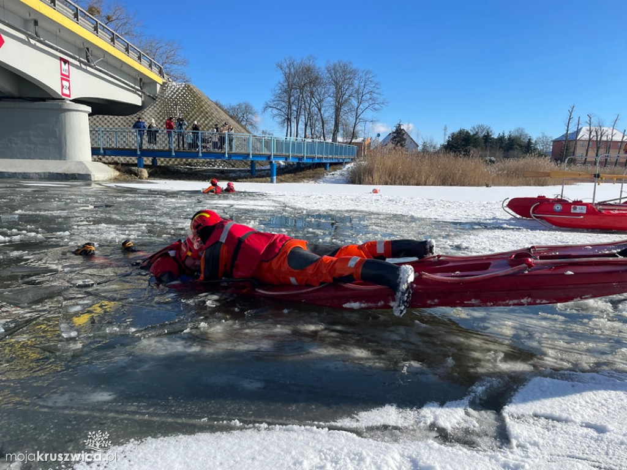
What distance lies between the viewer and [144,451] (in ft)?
5.87

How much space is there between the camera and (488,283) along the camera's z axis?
2.88 meters

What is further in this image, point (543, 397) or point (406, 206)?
point (406, 206)

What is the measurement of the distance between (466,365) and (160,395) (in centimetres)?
179

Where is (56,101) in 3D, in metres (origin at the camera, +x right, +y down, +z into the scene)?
(-10.70, -5.55, 17.86)

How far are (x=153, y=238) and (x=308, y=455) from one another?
17.6 feet

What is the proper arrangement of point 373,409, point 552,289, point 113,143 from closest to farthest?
point 373,409 → point 552,289 → point 113,143

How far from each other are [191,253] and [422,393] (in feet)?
8.40

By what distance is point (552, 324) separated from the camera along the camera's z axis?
10.8 feet

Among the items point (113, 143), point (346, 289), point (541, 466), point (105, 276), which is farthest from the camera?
point (113, 143)

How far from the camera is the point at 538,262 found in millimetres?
2992

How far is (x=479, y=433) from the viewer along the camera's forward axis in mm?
1934

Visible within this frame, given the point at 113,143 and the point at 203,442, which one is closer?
the point at 203,442

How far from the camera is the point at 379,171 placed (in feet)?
63.2

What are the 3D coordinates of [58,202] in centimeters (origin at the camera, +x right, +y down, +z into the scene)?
(-604, -78, 1016)

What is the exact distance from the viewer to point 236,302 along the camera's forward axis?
3.71 m

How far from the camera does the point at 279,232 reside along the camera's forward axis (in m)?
7.01

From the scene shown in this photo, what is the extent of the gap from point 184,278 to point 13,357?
164cm

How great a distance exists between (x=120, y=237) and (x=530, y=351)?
18.6 ft

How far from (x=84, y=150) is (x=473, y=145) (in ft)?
155

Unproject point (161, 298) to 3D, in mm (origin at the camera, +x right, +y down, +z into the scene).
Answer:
(-1336, 564, 3781)

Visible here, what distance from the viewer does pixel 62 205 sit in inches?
377
